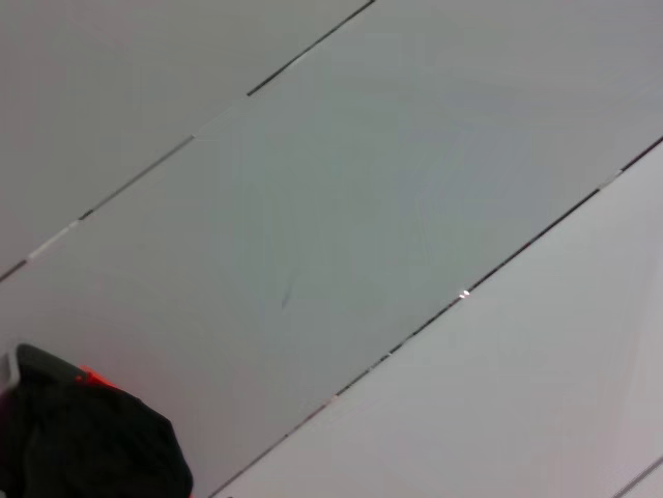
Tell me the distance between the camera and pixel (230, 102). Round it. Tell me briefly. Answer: 77 centimetres.
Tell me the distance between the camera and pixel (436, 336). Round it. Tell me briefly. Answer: 90 centimetres.
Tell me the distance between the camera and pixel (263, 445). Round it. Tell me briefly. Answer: 92 centimetres.
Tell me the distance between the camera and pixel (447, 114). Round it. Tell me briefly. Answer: 84 centimetres.
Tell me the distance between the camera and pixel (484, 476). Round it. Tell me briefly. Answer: 73 centimetres.
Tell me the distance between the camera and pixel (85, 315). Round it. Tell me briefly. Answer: 80 centimetres.
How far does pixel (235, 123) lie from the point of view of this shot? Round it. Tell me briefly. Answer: 78 centimetres or so.
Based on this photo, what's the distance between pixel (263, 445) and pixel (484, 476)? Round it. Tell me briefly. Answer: Straight line: 33 centimetres.
